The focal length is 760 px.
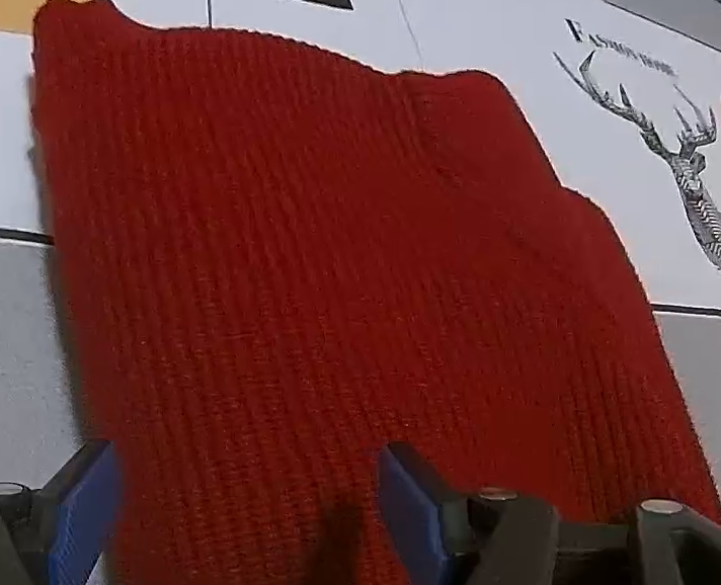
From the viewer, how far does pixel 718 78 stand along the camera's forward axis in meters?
0.702

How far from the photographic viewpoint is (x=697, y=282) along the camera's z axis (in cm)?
49.7

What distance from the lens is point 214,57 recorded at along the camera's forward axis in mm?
316

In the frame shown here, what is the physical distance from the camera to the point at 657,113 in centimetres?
59.6

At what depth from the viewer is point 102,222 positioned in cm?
26.6

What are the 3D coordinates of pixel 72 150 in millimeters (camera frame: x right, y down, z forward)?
(-114, -57, 281)

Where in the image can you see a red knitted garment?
(338,257)

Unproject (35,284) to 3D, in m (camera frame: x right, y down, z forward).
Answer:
(-0.134, -0.003, 0.293)

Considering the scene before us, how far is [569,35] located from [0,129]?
464mm

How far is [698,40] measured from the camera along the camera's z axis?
0.726m

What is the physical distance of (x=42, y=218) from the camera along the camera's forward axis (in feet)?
1.013

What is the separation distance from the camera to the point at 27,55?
1.147 feet

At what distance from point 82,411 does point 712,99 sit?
0.641 metres
